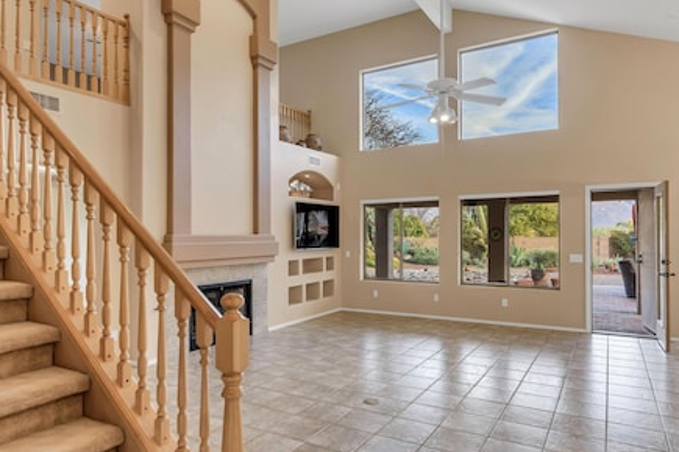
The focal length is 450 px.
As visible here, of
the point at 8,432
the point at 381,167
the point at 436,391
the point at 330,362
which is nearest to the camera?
the point at 8,432

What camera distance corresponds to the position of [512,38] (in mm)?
7384

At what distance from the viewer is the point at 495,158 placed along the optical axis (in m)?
7.48

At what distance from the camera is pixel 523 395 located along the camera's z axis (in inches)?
165

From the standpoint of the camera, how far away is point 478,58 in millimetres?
7751

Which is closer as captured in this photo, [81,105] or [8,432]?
[8,432]

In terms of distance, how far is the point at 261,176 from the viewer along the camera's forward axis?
6.34 meters

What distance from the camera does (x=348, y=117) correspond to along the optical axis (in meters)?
8.68

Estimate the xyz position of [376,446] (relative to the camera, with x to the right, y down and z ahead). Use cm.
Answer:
(26, 155, 313)

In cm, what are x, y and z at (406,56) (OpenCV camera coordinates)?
(120, -308, 826)

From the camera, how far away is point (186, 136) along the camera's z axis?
5.19 metres

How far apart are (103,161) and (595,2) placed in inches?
239

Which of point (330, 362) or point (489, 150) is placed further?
point (489, 150)

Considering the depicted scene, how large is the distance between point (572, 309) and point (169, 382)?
19.1 ft

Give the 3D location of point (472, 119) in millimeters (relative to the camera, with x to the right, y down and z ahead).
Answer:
(2219, -1800, 7702)

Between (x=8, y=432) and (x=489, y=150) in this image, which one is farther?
(x=489, y=150)

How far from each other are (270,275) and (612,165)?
5.31 metres

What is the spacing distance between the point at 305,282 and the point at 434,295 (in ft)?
7.51

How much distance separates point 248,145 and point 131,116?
1733 mm

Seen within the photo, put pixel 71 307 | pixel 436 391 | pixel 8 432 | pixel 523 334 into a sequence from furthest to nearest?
pixel 523 334
pixel 436 391
pixel 71 307
pixel 8 432

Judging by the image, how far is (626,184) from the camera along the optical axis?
6.65m

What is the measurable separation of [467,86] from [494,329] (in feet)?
13.5

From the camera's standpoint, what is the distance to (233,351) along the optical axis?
5.49 ft
